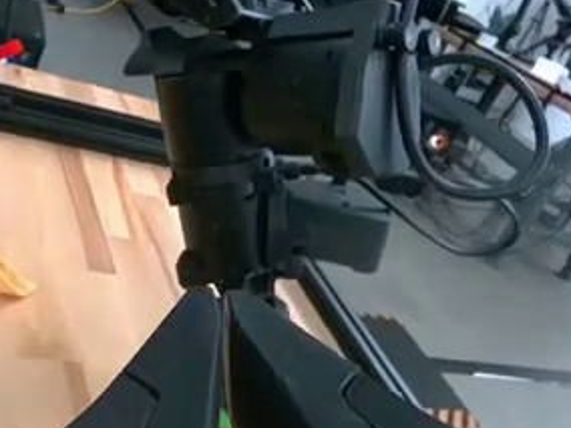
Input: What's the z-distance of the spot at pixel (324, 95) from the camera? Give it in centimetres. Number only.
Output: 28.9
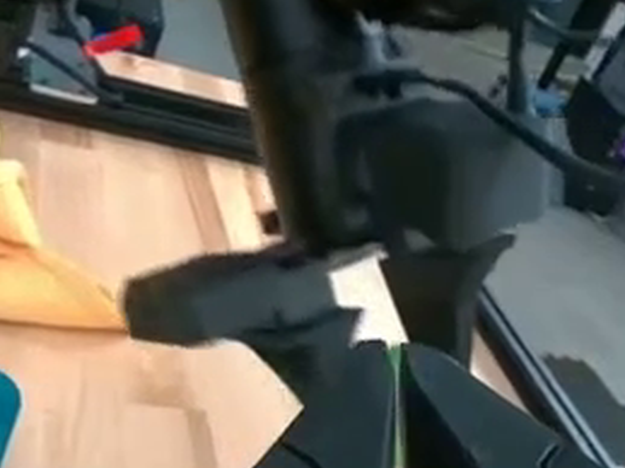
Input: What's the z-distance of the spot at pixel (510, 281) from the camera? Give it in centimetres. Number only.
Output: 266.4
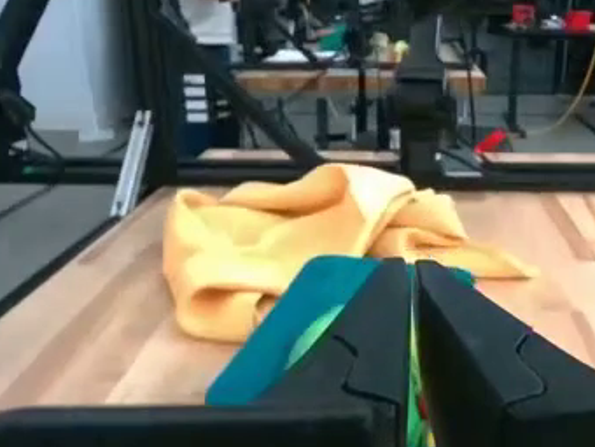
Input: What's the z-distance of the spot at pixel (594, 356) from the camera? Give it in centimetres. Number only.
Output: 40.3
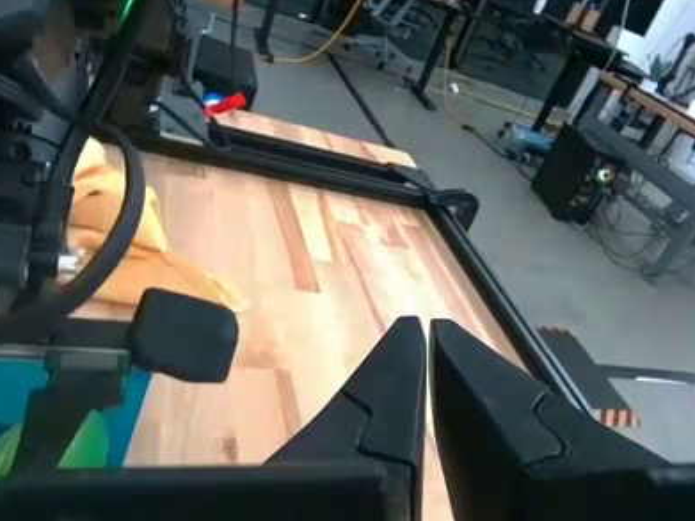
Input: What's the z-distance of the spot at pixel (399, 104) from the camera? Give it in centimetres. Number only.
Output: 425.9
